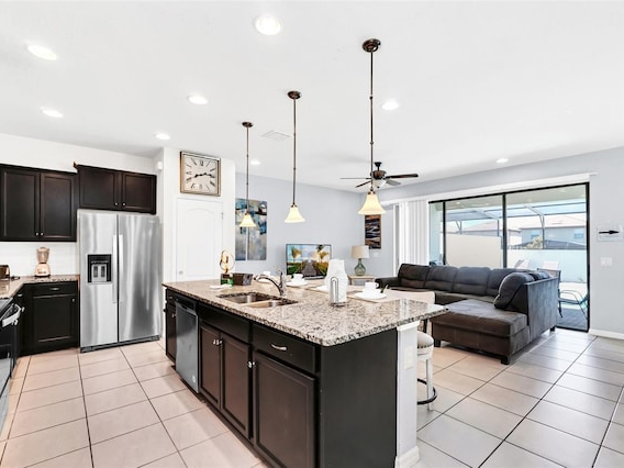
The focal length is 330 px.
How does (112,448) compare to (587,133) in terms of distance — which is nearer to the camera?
(112,448)

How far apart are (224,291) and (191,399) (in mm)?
946

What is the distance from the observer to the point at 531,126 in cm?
374

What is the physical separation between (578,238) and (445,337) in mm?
3031

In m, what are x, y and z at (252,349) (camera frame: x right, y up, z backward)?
(-0.37, -0.71, -2.00)

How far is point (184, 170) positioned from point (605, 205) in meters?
6.04

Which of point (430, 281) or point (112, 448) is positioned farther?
point (430, 281)

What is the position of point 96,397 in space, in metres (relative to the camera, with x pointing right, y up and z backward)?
(-1.88, -1.42, -2.82)

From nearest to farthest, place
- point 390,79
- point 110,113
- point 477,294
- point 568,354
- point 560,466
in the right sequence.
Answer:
point 560,466 < point 390,79 < point 110,113 < point 568,354 < point 477,294

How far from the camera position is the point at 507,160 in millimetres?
5211

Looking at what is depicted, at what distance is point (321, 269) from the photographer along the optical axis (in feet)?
23.4

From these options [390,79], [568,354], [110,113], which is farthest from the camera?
[568,354]

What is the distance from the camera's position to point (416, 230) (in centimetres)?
697

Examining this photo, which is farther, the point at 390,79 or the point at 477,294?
the point at 477,294

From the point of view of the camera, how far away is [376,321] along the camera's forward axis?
5.82 ft

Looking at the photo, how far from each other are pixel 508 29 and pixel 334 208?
18.6ft

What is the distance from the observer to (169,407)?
2660 millimetres

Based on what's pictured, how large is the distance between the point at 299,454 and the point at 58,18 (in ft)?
9.27

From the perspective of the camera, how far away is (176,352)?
3.23 meters

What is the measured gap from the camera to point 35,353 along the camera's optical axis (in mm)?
3843

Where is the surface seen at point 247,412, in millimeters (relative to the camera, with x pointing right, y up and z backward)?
(-403, -1118, -2037)

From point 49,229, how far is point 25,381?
1.86 m

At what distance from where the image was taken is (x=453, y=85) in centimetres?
276
